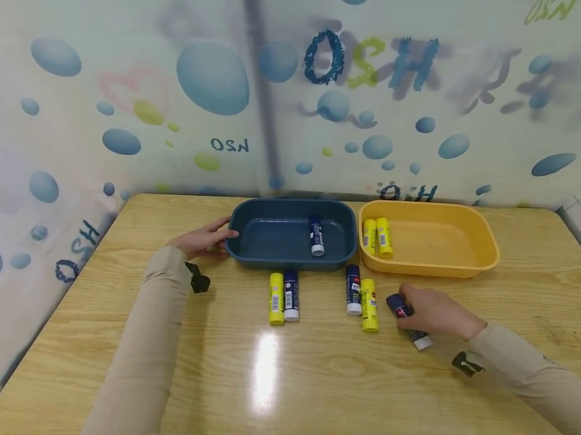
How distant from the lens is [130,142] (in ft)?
1.958

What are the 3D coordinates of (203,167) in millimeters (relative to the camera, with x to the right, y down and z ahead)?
(-191, -123, 640)

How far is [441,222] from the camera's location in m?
0.586

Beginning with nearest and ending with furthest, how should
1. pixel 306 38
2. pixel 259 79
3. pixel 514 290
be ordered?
pixel 306 38 < pixel 259 79 < pixel 514 290

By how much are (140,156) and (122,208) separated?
15.0 cm

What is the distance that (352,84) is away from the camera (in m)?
0.478

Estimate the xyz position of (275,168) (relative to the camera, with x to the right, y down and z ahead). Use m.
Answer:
(-0.034, -0.120, 0.631)

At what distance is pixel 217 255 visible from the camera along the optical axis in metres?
0.588

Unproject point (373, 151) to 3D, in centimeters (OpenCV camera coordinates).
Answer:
(16.9, -15.0, 58.0)

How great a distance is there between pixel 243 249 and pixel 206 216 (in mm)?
145

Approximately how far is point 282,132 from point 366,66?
19.1cm

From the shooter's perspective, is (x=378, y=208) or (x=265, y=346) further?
(x=378, y=208)

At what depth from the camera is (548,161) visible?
512mm

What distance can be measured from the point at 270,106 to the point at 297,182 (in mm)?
213

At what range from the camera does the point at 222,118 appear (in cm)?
53.7

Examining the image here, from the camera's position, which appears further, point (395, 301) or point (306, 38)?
point (395, 301)

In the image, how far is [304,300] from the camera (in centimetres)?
51.7

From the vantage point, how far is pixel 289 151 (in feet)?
1.965

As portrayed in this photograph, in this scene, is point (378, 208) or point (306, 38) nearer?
point (306, 38)

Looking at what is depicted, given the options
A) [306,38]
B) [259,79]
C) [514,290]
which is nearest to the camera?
[306,38]

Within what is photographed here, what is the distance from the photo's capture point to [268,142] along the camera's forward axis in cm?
57.1

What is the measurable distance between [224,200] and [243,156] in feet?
0.501

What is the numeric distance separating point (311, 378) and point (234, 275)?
23.9 centimetres
